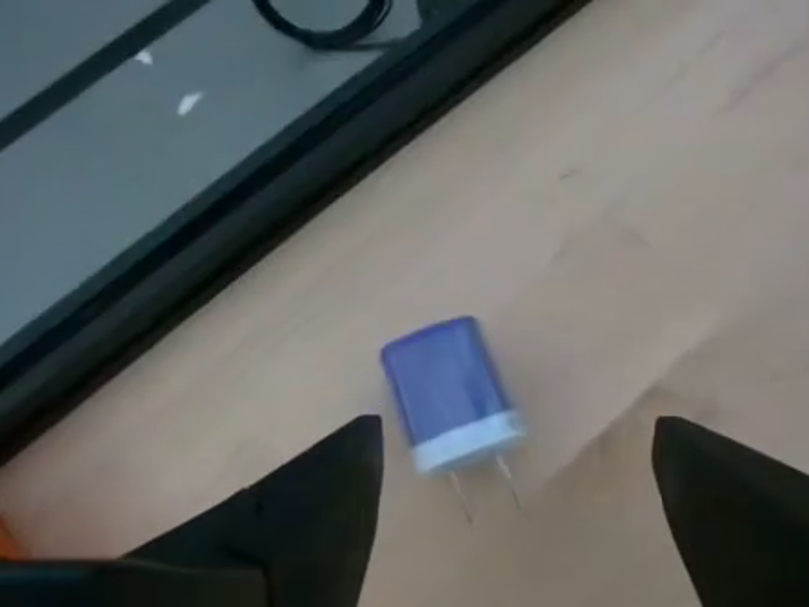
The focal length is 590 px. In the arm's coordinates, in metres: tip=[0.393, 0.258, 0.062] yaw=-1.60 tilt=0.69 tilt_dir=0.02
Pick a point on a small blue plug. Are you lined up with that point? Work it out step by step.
Small blue plug: at (453, 397)
Where the gripper would land if lowered vertically: (508, 472)
Gap right in the picture ≈ -0.013 m
Gap up in the picture ≈ 0.015 m
Picture right, in the arm's axes = (cos(yaw), sin(yaw)) = (cos(-1.60), sin(-1.60)) = (-0.029, -1.000)
Picture up, in the arm's axes = (-sin(yaw), cos(yaw)) = (1.000, -0.029)
Move = gap right × picture right + gap up × picture up = -0.013 × (-0.029, -1.000) + 0.015 × (1.000, -0.029) = (0.015, 0.013) m
Target = tip + move = (0.393, 0.258) + (0.015, 0.013) = (0.408, 0.271) m
Length of the move = √(0.015² + 0.013²) = 0.01985 m
Lined up (within 0.02 m)? 0.01985 < 0.02, so yes
